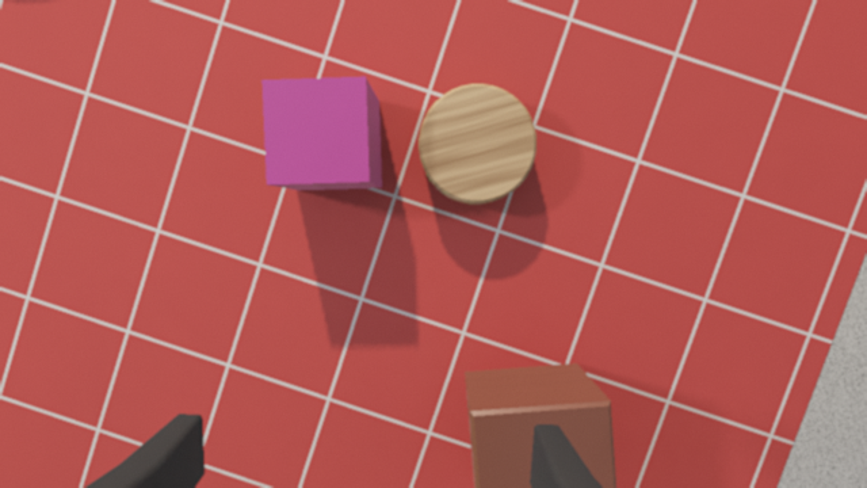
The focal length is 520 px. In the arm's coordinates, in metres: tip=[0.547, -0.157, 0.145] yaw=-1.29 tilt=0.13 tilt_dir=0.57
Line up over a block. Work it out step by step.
Block: at (529, 404)
Going straight down, the gripper lands at: (413, 316)
Gap right in the image ≈ 0.049 m
Gap up in the image ≈ -0.022 m
Image right, in the arm's axes = (cos(yaw), sin(yaw)) = (cos(-1.29), sin(-1.29)) = (0.277, -0.961)
Image up, in the arm's axes = (-sin(yaw), cos(yaw)) = (0.961, 0.277)
Move = gap right × image right + gap up × image up = 0.049 × (0.277, -0.961) + (-0.022) × (0.961, 0.277) = (-0.008, -0.053) m
New position = tip + move = (0.547, -0.157) + (-0.008, -0.053) = (0.539, -0.210) m
Length of the move = √((-0.008)² + (-0.053)²) = 0.054 m
Lined up before the move (within 0.02 m)? 0.054 ≥ 0.02, so no
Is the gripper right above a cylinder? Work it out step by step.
Cylinder: at (477, 144)
Going straight down, the gripper lands at: (413, 316)
Gap right in the image ≈ 0.027 m
Gap up in the image ≈ 0.082 m
Image right, in the arm's axes = (cos(yaw), sin(yaw)) = (cos(-1.29), sin(-1.29)) = (0.277, -0.961)
Image up, in the arm's axes = (-sin(yaw), cos(yaw)) = (0.961, 0.277)
Move = gap right × image right + gap up × image up = 0.027 × (0.277, -0.961) + 0.082 × (0.961, 0.277) = (0.086, -0.003) m
New position = tip + move = (0.547, -0.157) + (0.086, -0.003) = (0.633, -0.160) m
Length of the move = √(0.086² + (-0.003)²) = 0.086 m
Lined up (within 0.02 m)? 0.086 ≥ 0.02, so no
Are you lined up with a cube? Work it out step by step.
Cube: at (321, 133)
Going straight down, the gripper lands at: (413, 316)
Gap right in the image ≈ -0.037 m
Gap up in the image ≈ 0.080 m
Image right, in the arm's axes = (cos(yaw), sin(yaw)) = (cos(-1.29), sin(-1.29)) = (0.277, -0.961)
Image up, in the arm's axes = (-sin(yaw), cos(yaw)) = (0.961, 0.277)
Move = gap right × image right + gap up × image up = -0.037 × (0.277, -0.961) + 0.080 × (0.961, 0.277) = (0.067, 0.058) m
New position = tip + move = (0.547, -0.157) + (0.067, 0.058) = (0.614, -0.099) m
Length of the move = √(0.067² + 0.058²) = 0.089 m
Lined up (within 0.02 m)? 0.089 ≥ 0.02, so no
